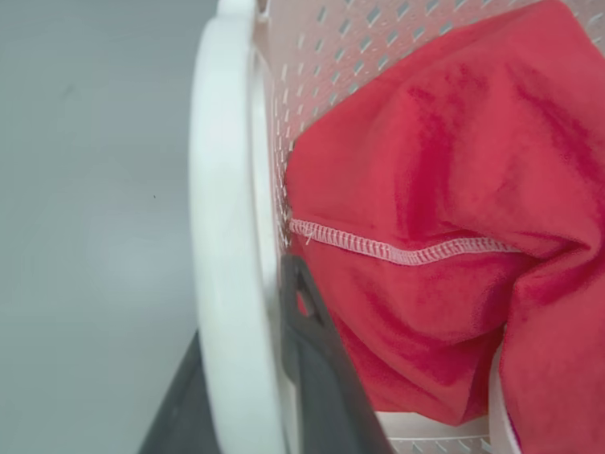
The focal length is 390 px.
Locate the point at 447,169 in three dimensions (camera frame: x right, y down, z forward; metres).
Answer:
(0.057, -0.022, 0.162)

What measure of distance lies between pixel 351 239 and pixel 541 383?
0.088m

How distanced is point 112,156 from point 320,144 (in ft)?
0.563

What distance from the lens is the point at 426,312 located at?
0.556 feet

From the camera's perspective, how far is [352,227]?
163mm

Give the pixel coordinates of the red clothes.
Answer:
[512,212]

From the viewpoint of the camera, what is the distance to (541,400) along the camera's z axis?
5.82 inches

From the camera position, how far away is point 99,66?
0.919ft

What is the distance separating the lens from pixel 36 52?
27.4 centimetres

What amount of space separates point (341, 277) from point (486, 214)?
0.060 m

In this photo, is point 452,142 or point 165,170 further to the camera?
point 165,170

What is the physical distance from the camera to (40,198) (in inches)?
10.26

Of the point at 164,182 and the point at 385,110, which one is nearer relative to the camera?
the point at 385,110

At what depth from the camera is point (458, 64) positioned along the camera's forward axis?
0.158 m

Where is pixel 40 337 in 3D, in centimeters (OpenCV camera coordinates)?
(-17.3, 7.3, 23.7)

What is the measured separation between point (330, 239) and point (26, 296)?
0.220m

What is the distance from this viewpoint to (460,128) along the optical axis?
0.522 feet
